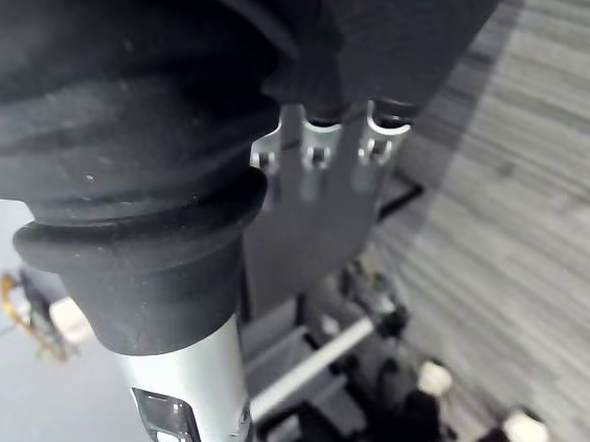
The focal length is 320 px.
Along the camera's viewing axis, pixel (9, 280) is 797 mm out.
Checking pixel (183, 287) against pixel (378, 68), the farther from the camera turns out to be pixel (378, 68).
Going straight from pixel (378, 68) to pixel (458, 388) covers 1531 mm.
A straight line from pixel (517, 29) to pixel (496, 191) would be 349 mm long.
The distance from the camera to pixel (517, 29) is 610 mm.
